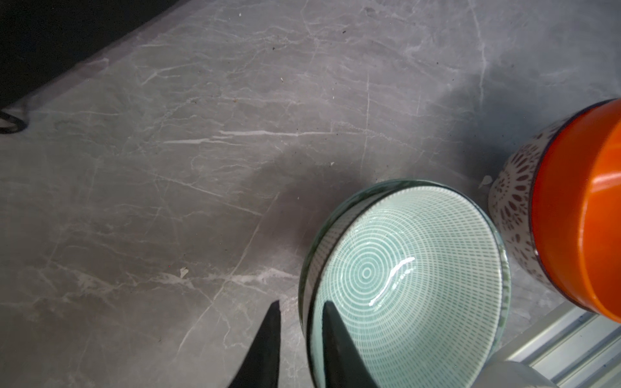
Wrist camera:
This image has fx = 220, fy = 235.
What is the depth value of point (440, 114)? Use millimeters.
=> 173 millimeters
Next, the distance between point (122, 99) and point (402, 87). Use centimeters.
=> 20.9 centimeters
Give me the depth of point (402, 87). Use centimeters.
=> 17.0 centimeters
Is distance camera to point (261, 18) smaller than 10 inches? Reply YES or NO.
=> YES
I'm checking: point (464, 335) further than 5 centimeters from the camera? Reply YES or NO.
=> YES
